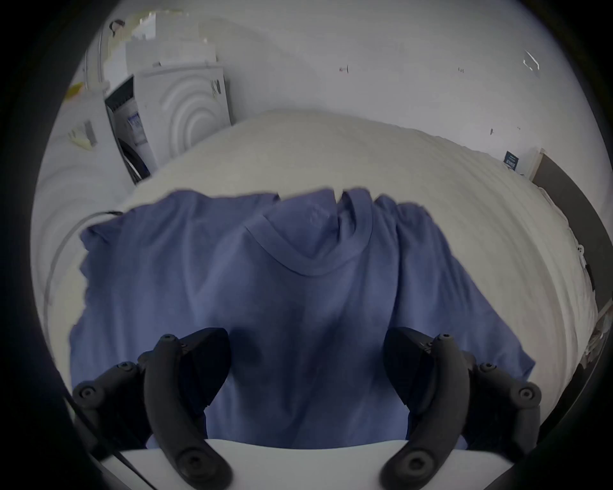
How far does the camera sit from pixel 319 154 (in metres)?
0.33

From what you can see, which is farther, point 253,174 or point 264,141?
point 264,141

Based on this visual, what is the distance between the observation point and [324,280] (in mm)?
148

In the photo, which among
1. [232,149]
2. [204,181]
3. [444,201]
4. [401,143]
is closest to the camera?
[444,201]

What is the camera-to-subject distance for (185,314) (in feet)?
0.42

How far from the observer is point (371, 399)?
0.313 ft

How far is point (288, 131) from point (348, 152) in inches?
8.50

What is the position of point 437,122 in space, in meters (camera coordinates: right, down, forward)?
(0.721, -0.680, 0.676)

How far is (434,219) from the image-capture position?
0.21 m

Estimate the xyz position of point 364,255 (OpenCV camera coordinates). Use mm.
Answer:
(53, 9, 162)

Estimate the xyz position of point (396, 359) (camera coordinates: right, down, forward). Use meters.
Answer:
(0.057, 0.072, 0.092)

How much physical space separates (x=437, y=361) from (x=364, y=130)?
617 millimetres

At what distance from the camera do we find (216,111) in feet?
2.11

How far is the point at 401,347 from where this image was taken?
0.293 feet

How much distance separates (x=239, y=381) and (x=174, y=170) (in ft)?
1.41

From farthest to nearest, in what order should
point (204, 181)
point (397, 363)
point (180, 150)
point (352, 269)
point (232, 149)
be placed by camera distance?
point (180, 150)
point (232, 149)
point (204, 181)
point (352, 269)
point (397, 363)

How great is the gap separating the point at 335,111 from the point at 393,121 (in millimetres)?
316

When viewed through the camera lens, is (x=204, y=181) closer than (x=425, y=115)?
Yes

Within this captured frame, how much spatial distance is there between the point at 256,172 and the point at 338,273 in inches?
8.89

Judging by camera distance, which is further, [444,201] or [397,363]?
[444,201]

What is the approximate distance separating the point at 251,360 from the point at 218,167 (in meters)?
0.34

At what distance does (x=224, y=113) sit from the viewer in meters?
0.71

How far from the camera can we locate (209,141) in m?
0.44
